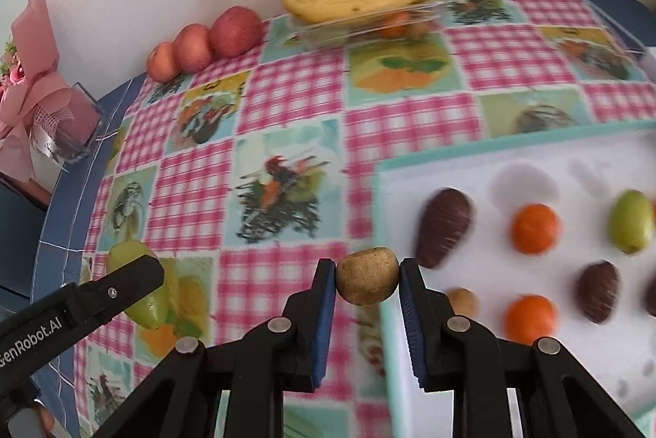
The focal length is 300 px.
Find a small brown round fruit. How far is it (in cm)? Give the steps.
Position in the image: (367, 276)
Endpoints: (361, 250), (374, 303)
Apparent size = √((374 − 361)² + (303 − 250)²) = 55 px
Actual size ≈ 2.2 cm
Distance from the camera = focal length × actual size ÷ apparent size = 300 × 2.2 ÷ 55 = 12.0 cm
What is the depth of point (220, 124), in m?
0.324
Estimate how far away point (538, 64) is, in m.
0.263
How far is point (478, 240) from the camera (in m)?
0.209
